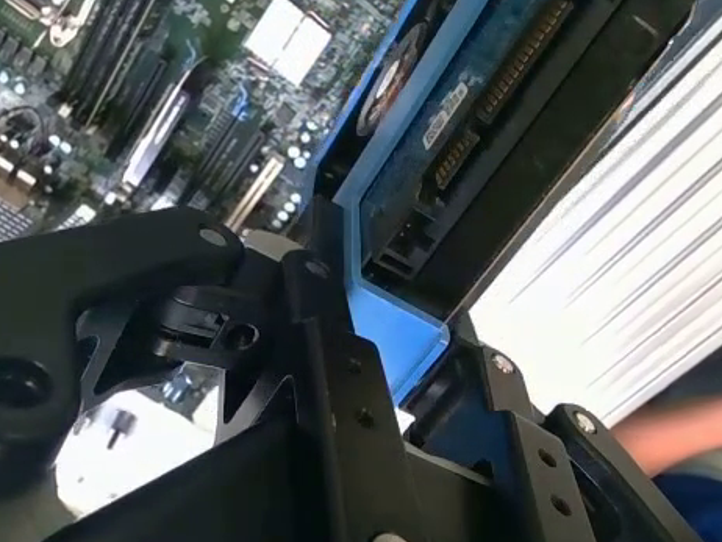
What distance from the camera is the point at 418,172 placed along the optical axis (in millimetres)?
130

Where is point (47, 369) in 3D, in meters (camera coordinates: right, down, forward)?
(-0.035, 0.011, 0.069)

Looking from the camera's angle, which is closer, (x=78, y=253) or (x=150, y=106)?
(x=78, y=253)

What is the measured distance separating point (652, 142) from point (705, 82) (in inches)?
2.08

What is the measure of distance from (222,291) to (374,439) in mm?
40

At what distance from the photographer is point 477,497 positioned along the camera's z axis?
88 mm

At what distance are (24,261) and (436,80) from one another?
0.092 meters

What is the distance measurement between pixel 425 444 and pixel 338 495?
5.9 centimetres

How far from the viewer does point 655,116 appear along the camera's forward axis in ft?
1.493

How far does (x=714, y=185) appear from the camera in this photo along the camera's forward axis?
475 millimetres

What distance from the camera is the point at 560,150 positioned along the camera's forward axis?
11.9 centimetres

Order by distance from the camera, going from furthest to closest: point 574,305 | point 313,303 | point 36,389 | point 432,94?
point 574,305 → point 432,94 → point 313,303 → point 36,389

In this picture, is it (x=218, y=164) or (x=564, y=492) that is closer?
(x=564, y=492)

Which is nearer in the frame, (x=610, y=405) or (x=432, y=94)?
(x=432, y=94)

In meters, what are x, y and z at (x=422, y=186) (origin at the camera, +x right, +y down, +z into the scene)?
(0.013, -0.017, 0.127)

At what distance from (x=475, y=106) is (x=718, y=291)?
1.611 feet

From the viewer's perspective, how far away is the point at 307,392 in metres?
0.084

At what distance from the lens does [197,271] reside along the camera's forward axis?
10.0 centimetres

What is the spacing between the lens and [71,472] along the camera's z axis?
2.161 ft

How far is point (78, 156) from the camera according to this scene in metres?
0.467

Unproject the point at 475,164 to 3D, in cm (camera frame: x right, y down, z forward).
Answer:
(2.3, -2.1, 12.3)

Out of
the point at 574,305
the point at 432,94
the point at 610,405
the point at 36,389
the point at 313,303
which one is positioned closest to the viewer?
the point at 36,389

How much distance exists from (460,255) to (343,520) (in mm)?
75
